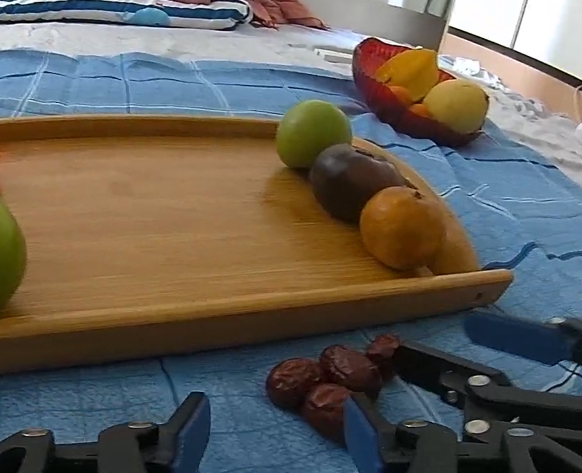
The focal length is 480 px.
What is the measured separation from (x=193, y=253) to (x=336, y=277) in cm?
8.1

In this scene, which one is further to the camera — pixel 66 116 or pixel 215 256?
pixel 66 116

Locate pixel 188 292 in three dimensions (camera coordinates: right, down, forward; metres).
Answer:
(-0.050, 0.027, 0.233)

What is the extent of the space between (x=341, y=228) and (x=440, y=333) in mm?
100

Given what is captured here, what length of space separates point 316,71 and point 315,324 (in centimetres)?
58.1

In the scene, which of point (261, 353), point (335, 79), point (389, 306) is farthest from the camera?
point (335, 79)

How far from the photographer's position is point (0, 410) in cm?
15.0

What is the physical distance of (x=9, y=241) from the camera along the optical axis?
0.170 m

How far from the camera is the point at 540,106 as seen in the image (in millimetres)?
1116

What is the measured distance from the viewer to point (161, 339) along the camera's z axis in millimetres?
191

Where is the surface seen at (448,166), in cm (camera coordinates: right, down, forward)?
(16.2, -7.4, 47.6)

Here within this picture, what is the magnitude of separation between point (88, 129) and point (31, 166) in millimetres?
69

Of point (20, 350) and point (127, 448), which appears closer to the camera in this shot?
point (127, 448)

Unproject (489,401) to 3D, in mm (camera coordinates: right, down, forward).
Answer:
(65, 53, 141)

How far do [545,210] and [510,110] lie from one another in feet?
2.049

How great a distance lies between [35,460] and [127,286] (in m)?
0.157

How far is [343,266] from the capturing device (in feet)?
0.929

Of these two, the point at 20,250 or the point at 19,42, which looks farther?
the point at 19,42

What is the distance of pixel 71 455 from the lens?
8.3cm

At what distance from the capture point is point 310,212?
1.089 ft

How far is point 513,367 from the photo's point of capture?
0.240 m

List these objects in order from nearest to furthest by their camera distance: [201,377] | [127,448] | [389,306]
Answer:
[127,448] < [201,377] < [389,306]

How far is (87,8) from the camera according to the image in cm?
96.5
